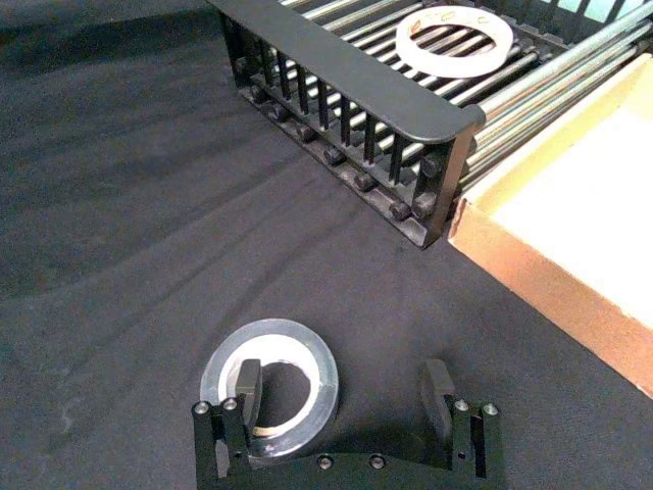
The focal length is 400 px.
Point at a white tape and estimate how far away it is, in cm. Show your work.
Location: (447, 66)
Endpoints: (396, 42), (511, 42)
Apparent size = 511 - 396 = 115 px
Real size ~ 9.1 cm
Distance from the camera = focal length * real size / apparent size = 400 * 9.1 / 115 = 31.7 cm
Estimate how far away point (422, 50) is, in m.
0.314
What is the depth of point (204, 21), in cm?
42.5
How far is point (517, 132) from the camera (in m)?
0.228
